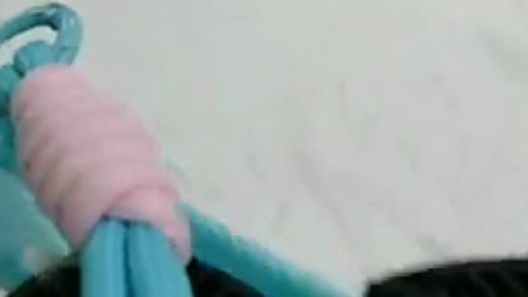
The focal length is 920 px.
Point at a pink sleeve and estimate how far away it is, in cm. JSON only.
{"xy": [91, 160], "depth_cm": 12.7}
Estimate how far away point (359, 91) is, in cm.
39.9
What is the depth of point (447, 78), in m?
0.40
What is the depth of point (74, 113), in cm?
13.6
